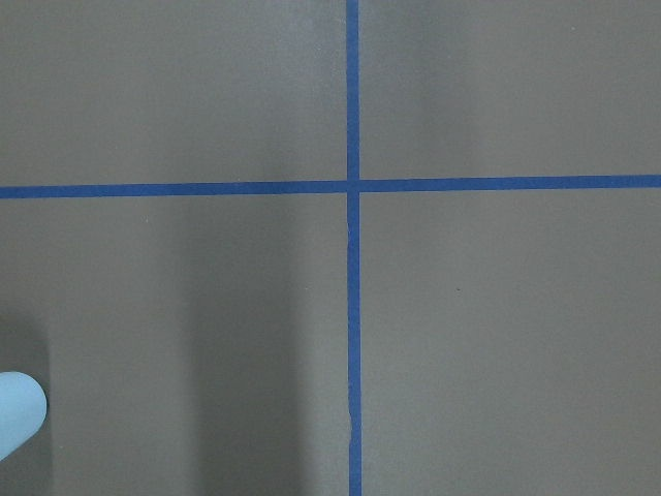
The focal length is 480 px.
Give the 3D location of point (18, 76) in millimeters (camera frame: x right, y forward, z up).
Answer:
(-264, 401, 143)

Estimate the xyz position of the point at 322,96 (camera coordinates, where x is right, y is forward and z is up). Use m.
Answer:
(-0.007, 0.387, 0.122)

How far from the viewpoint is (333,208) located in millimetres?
386

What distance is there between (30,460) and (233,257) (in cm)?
24.2

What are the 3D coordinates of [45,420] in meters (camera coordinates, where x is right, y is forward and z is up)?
(-0.238, 0.396, -0.145)

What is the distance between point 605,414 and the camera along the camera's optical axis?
1.226 feet

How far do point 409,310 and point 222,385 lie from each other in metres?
0.16

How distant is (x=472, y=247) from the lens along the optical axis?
0.38 meters

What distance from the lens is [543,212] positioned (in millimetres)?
378

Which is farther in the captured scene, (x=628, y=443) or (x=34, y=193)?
(x=34, y=193)

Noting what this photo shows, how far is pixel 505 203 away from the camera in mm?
380

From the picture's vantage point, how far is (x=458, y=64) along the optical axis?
1.254 ft

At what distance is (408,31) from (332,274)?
206 mm

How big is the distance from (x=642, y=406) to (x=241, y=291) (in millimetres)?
331

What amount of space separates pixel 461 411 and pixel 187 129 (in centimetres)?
31.8

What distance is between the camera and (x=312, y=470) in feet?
1.26

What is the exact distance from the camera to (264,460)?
38.6cm

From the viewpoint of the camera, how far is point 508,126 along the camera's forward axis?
38.0 centimetres

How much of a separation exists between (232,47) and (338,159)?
12.8 cm
